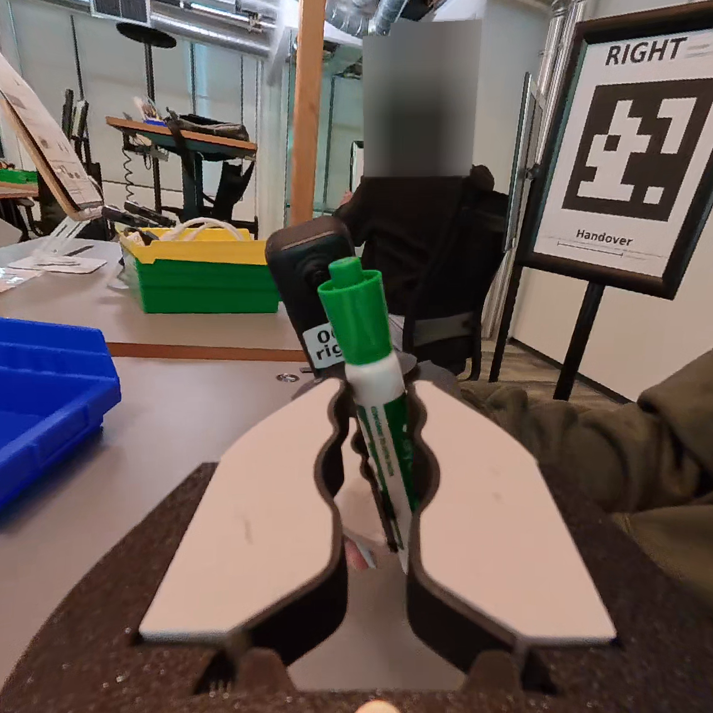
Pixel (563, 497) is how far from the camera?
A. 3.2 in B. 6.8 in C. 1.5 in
A.
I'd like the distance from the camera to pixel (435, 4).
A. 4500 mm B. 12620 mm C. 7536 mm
A.
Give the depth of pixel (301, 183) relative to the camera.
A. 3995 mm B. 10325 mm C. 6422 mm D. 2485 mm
A.
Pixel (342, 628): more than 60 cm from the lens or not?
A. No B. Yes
A.
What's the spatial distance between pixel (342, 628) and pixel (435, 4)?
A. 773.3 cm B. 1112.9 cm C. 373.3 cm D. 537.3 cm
D.
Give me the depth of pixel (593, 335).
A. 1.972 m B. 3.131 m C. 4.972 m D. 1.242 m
B.
